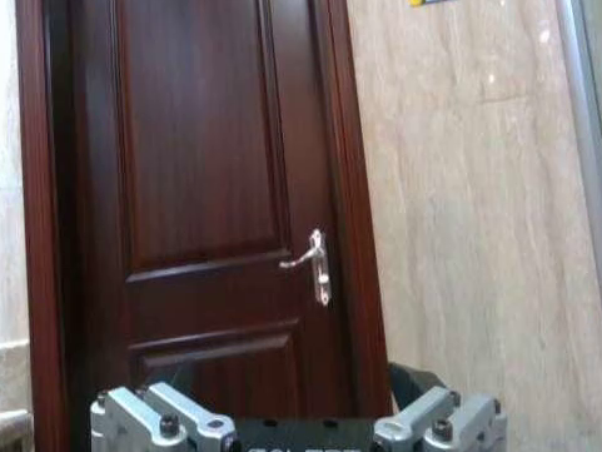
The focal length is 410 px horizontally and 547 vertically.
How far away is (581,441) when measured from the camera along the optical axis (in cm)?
89.9

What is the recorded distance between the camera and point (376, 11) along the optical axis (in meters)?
1.017

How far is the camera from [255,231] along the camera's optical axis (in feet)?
3.430

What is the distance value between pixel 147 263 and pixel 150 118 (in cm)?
29.3

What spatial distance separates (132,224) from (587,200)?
1087mm

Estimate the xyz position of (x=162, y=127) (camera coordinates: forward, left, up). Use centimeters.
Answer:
(107.1, 37.2, 19.9)

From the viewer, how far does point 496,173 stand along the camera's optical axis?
97.2cm

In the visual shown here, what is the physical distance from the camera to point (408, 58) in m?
1.005

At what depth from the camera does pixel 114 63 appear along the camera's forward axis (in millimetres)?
1083

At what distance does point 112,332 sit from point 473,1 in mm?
1086

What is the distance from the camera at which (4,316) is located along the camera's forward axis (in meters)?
0.908

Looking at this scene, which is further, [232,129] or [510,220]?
[232,129]

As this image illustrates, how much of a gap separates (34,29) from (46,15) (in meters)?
0.042

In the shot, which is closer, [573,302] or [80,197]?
[573,302]

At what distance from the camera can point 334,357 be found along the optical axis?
101.0cm

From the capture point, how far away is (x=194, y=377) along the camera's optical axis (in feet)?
3.286

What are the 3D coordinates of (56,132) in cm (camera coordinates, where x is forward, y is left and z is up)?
(97.3, 60.7, 17.5)

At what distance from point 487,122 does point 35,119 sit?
1.082 metres

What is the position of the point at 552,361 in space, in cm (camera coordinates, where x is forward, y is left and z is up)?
(92.0, -54.4, -22.1)

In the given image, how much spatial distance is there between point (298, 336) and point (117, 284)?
478 millimetres

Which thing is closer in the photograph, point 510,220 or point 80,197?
point 510,220
